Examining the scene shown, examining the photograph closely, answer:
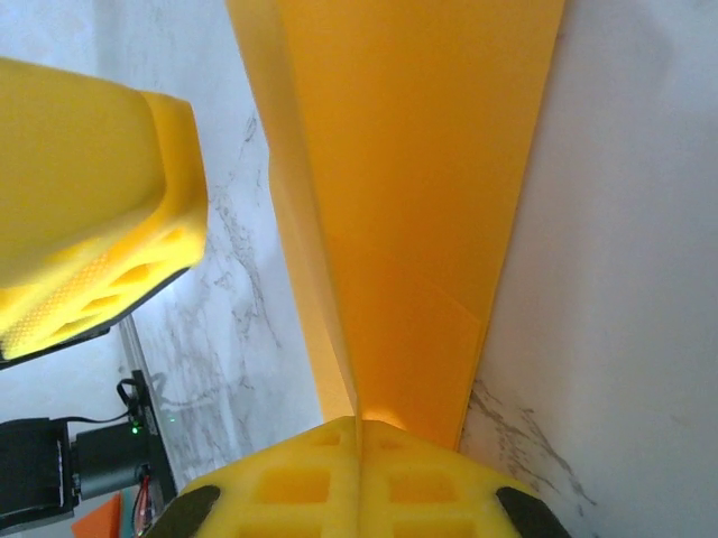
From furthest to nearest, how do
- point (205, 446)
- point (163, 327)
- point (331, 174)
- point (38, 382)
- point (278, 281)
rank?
point (38, 382), point (163, 327), point (205, 446), point (278, 281), point (331, 174)

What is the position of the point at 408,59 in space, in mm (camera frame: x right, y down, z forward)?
(9, -37, 77)

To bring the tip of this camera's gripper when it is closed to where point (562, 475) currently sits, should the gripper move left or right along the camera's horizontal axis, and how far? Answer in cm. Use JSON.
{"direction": "right", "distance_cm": 2.9}

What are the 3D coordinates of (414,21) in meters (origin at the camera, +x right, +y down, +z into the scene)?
(0.010, -0.043, 0.075)

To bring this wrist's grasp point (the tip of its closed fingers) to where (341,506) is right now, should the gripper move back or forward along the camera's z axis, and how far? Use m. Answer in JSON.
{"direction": "back", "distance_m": 0.034}

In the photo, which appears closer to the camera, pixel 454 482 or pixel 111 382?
pixel 454 482

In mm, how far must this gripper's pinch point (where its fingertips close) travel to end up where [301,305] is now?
51

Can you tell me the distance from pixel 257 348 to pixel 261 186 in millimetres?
62

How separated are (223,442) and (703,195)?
224 millimetres

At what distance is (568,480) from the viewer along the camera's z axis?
0.06 m

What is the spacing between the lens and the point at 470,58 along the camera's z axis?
68 millimetres

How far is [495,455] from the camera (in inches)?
2.93

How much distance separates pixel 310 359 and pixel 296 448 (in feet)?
0.18

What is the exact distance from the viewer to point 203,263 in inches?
9.07

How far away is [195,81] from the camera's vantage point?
21.7 cm

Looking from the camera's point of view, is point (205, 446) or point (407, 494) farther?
point (205, 446)

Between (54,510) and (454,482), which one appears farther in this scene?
(54,510)

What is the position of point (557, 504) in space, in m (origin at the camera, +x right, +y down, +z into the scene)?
(0.030, 0.035, 0.065)

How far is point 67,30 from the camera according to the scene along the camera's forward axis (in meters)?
0.53

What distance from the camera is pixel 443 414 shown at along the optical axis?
82mm

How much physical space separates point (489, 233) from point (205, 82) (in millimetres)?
181

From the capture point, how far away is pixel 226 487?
0.06 m

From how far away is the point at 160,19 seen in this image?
279 millimetres

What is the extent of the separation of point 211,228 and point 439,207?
159 millimetres

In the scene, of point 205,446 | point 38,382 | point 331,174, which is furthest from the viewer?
point 38,382

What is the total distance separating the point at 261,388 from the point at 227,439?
68mm

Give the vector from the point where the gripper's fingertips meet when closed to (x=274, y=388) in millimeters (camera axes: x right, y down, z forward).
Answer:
(-31, 6, 65)
